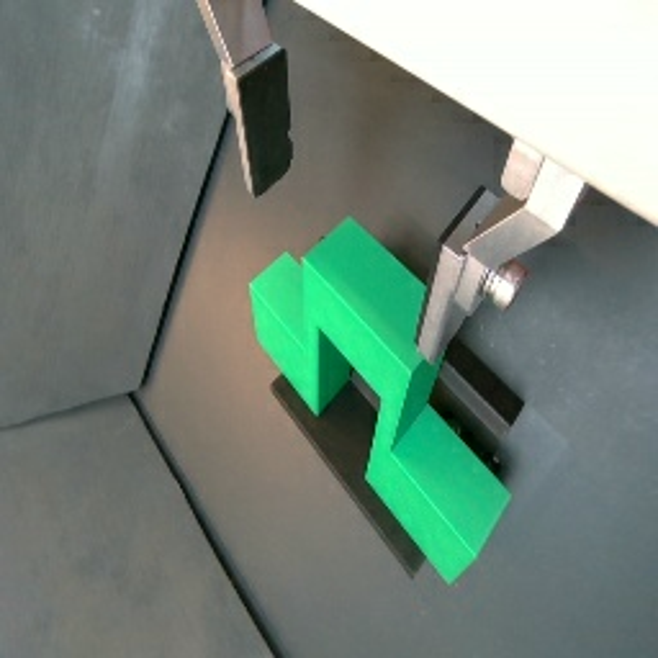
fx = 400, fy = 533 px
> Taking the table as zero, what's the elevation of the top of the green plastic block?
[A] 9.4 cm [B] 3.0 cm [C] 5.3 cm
A
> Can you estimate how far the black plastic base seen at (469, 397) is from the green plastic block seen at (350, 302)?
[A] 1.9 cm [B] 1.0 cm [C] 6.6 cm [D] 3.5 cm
C
